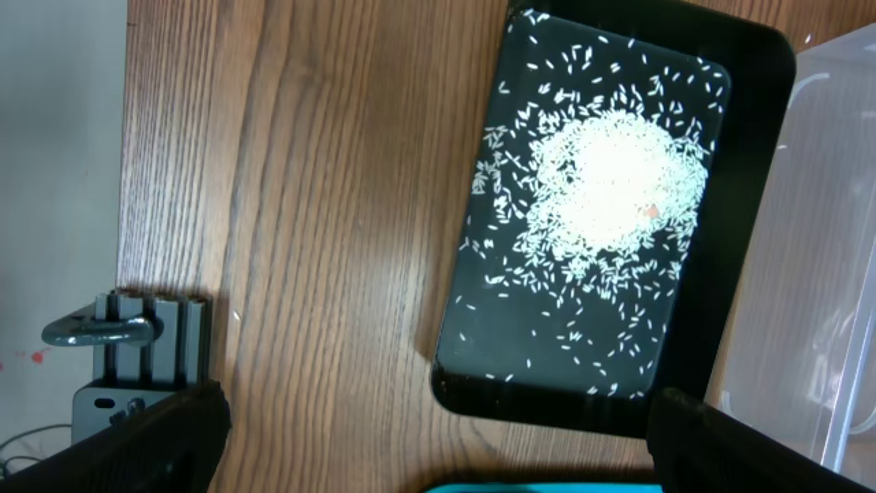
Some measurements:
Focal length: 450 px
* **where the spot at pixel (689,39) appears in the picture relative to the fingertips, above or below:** above
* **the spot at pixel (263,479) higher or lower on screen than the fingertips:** lower
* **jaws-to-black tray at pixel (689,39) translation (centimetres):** right: 16.3, up: 6.8 and forward: 24.7
